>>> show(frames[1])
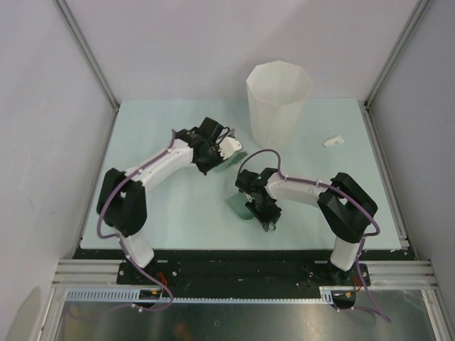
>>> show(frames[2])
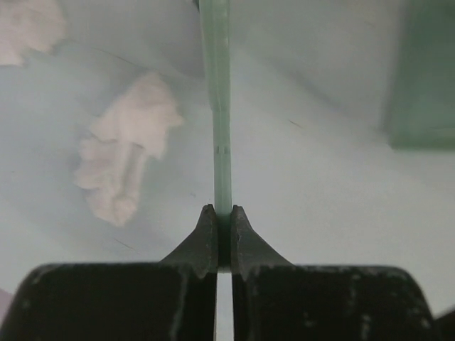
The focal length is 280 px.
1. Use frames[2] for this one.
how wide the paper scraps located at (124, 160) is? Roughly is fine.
~55 millimeters.
